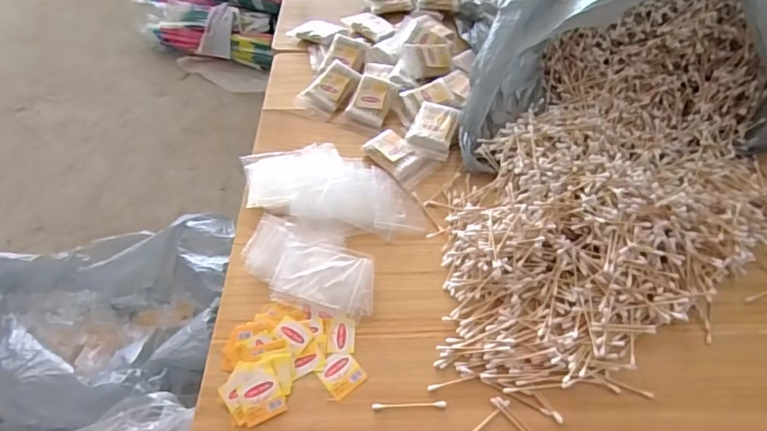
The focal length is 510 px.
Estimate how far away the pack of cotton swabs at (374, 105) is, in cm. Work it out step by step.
Endpoints: (383, 78), (361, 124)
Actual size ≈ 6.9 cm
Size in pixels = √((383 - 361)² + (124 - 78)²) = 51 px
Distance = focal length · actual size / size in pixels = 510 · 6.9 / 51 = 69.0 cm
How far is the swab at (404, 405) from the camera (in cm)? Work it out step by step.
Endpoints: (371, 406), (446, 404)
Actual size ≈ 6.9 cm
Size in pixels = √((446 - 371)² + (406 - 404)²) = 75 px
Distance = focal length · actual size / size in pixels = 510 · 6.9 / 75 = 46.9 cm
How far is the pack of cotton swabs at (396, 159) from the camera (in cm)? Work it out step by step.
Endpoints: (370, 139), (426, 176)
Actual size ≈ 8.4 cm
Size in pixels = √((426 - 370)² + (176 - 139)²) = 67 px
Distance = focal length · actual size / size in pixels = 510 · 8.4 / 67 = 63.9 cm
